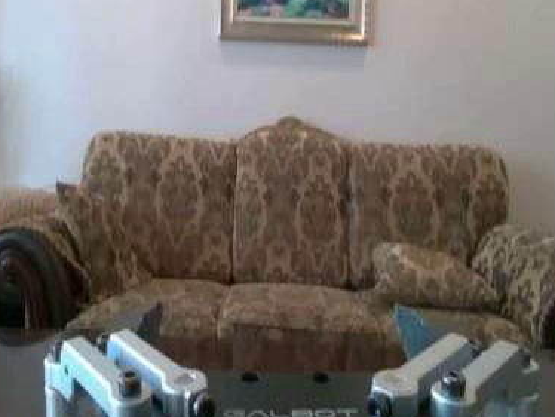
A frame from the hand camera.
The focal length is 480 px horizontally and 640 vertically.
The camera depth at pixel (506, 273) is 6.4 feet.
Between pixel (255, 318) and pixel (534, 214), the greater distance from the camera belongs to pixel (534, 214).
The distance between the lens and pixel (496, 113) is 8.5 feet.
